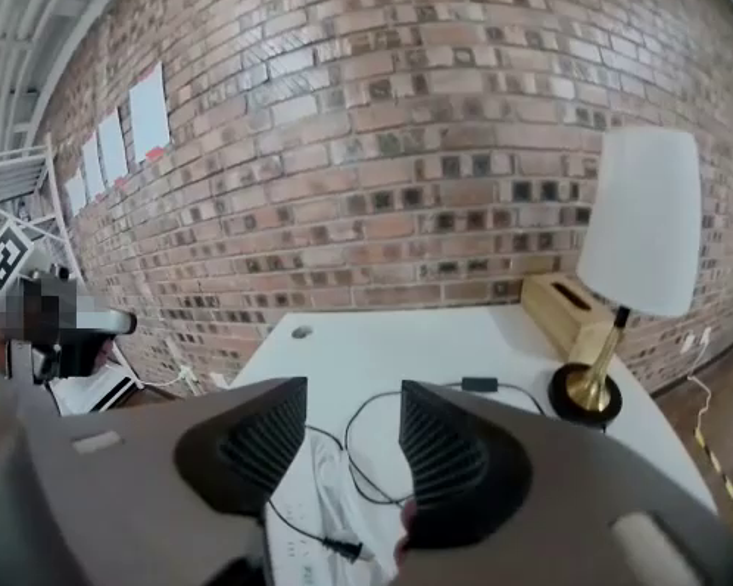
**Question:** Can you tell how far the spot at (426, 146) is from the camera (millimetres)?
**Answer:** ~404 mm

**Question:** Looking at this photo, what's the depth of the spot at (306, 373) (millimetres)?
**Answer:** ~432 mm

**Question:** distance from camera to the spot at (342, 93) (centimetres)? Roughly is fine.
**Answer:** ~37 cm

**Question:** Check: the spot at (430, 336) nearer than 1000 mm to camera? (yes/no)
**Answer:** yes

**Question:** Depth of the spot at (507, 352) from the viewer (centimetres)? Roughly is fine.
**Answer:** ~41 cm

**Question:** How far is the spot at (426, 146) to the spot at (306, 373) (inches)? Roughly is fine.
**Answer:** ~21 in

